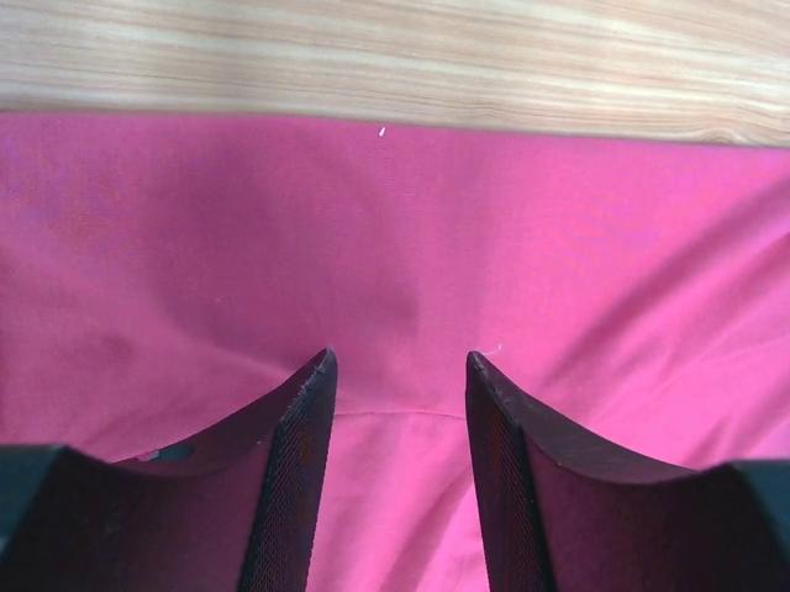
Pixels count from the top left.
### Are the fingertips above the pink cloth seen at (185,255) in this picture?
No

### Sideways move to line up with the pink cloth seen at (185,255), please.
6.2 cm to the left

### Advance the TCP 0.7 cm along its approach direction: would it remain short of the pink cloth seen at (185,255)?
Yes

